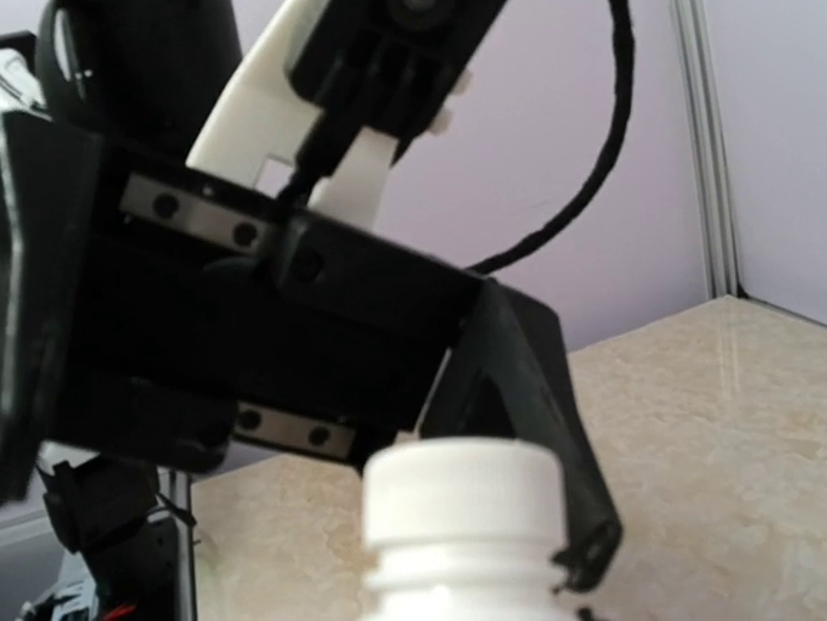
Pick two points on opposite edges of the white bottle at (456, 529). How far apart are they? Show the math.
Physical size ≈ 2.4 cm
Endpoints: (364, 529), (565, 529)
Size in the image = 565 - 364 = 201 px
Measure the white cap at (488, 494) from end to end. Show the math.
Physical size ≈ 2.4 cm
Endpoints: (364, 493), (562, 495)
Size in the image = √((562 - 364)² + (495 - 493)²) = 198 px
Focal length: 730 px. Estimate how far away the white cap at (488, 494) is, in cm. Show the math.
Depth = focal length × physical size / size in the image = 730 × 2.4 / 198 = 8.8 cm
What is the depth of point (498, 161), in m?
0.845
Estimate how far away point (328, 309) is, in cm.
16.9
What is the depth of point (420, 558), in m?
0.077
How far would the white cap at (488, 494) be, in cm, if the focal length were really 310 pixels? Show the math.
Depth = focal length × physical size / size in the image = 310 × 2.4 / 198 = 3.8 cm
